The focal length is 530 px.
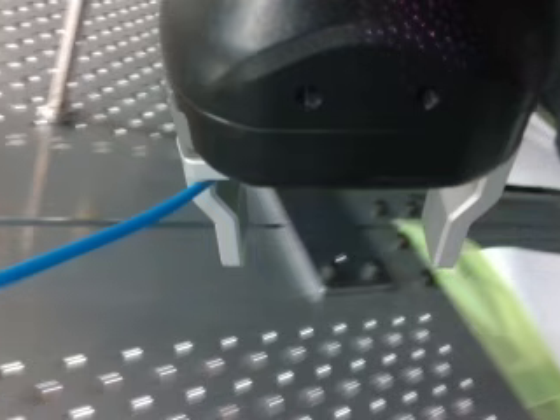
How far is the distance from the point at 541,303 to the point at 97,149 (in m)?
0.291

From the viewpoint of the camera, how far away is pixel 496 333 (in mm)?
302

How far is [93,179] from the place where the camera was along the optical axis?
0.263 m

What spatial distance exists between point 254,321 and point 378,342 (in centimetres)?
6.5

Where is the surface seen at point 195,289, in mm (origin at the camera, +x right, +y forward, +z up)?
(-38, 236, -35)

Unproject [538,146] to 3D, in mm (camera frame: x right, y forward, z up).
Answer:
(298, 609, 74)

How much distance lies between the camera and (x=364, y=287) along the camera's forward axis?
282 millimetres

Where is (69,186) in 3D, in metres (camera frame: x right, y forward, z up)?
(-0.098, 0.253, 0.011)

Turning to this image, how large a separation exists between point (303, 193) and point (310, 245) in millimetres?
45

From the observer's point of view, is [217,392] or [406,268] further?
[406,268]

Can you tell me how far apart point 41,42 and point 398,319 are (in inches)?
10.49

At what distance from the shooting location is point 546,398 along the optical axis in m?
0.280

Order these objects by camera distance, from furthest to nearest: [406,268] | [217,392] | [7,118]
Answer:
[406,268] > [7,118] > [217,392]

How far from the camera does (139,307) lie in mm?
218

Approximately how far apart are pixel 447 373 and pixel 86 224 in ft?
0.613

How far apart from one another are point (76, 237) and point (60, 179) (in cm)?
3.7

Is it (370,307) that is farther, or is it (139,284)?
(370,307)

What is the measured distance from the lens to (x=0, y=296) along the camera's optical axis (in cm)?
19.8

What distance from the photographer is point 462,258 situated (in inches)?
13.37

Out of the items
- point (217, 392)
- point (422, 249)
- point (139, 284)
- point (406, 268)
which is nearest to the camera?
point (217, 392)

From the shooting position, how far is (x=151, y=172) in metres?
0.284

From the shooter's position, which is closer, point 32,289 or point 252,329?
point 32,289

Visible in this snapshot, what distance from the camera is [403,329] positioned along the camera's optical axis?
27.1 cm
